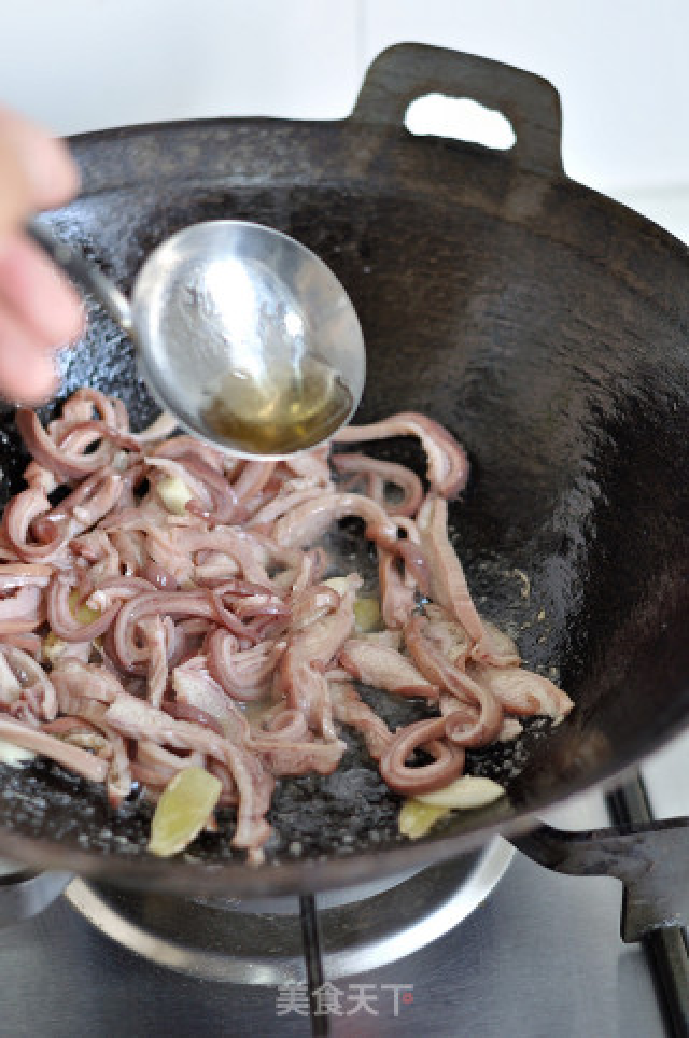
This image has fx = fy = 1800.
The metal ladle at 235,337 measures 9 centimetres across.
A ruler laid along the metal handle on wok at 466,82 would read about 8 centimetres.
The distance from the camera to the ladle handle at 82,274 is 62 centimetres.
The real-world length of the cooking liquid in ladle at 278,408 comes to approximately 6 centimetres.
